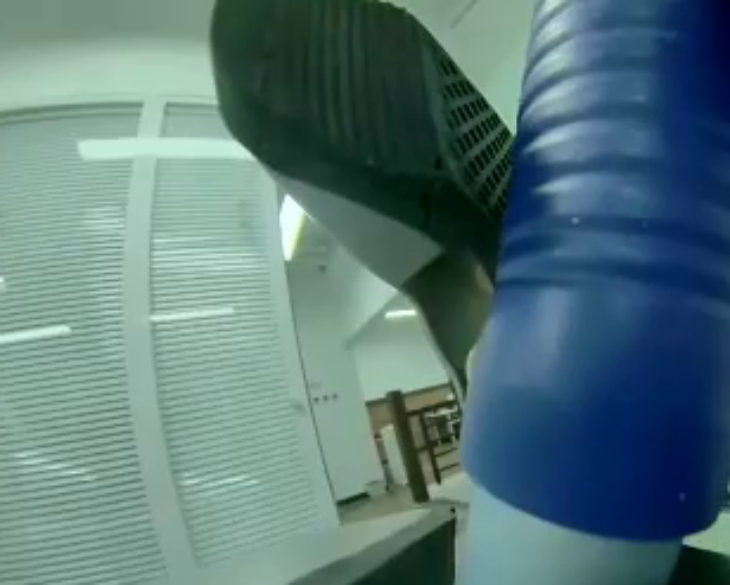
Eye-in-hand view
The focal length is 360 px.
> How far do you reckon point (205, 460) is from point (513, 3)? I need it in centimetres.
approx 298.4 centimetres
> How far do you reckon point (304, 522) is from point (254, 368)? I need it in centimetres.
approx 52.6 centimetres
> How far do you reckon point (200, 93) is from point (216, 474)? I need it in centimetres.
approx 150.4 centimetres
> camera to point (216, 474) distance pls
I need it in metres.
It's 1.031 metres away.
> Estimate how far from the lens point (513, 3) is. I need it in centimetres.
195.4 centimetres or so.
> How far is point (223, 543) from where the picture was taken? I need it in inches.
Around 37.4 inches.
